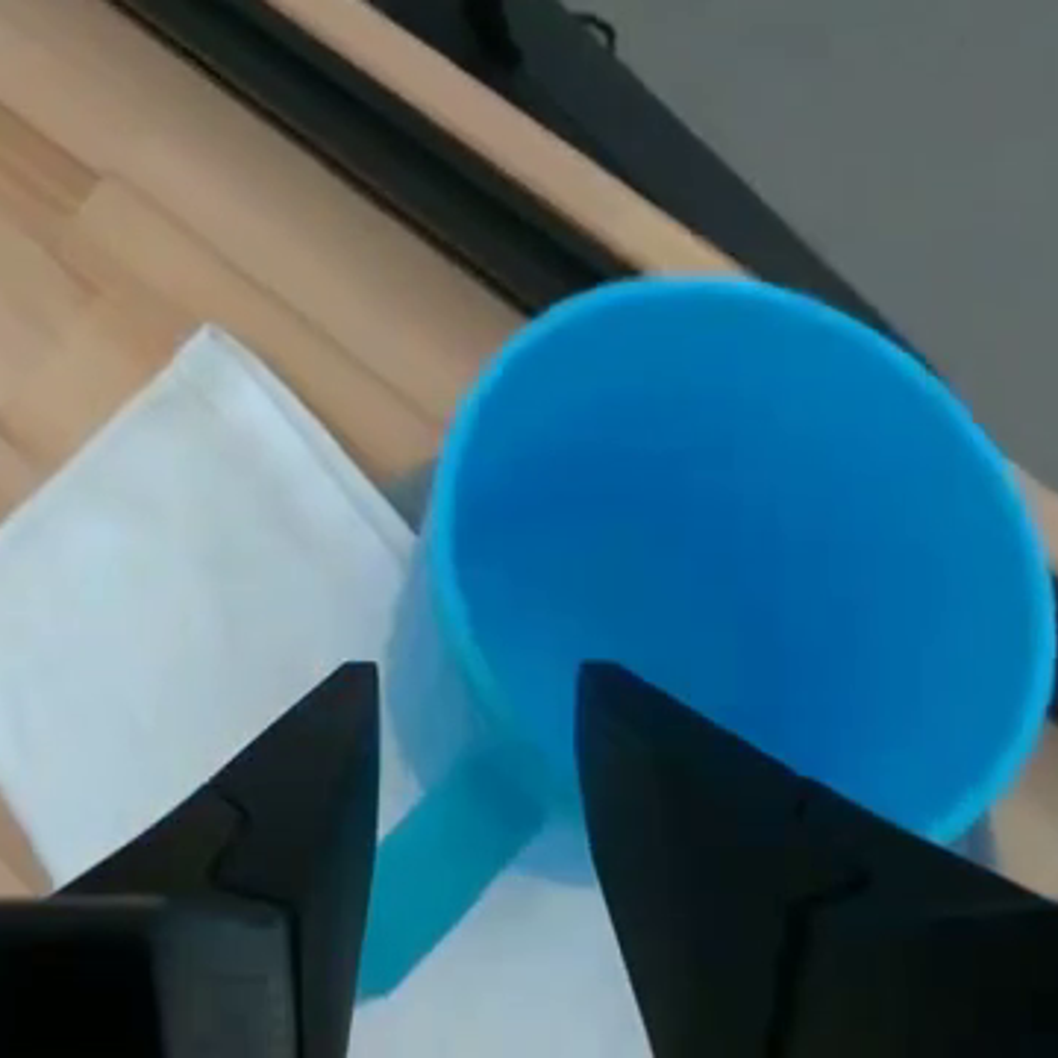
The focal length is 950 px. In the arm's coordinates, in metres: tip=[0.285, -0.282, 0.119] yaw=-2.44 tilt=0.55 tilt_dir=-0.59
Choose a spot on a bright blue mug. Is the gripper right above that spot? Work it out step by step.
Bright blue mug: at (733, 518)
Going straight down, the gripper lands at: (526, 698)
Gap right in the picture ≈ 0.041 m
Gap up in the picture ≈ 0.033 m
Picture right, in the arm's axes = (cos(yaw), sin(yaw)) = (cos(-2.44), sin(-2.44)) = (-0.764, -0.645)
Picture up, in the arm's axes = (-sin(yaw), cos(yaw)) = (0.645, -0.764)
Move = gap right * picture right + gap up * picture up = 0.041 * (-0.764, -0.645) + 0.033 * (0.645, -0.764) = (-0.010, -0.052) m
New position = tip + move = (0.285, -0.282) + (-0.010, -0.052) = (0.275, -0.334) m
Distance to move = sqrt((-0.010)^2 + (-0.052)^2) = 0.053 m
Lined up (within 0.02 m)? 0.053 >= 0.02, so no
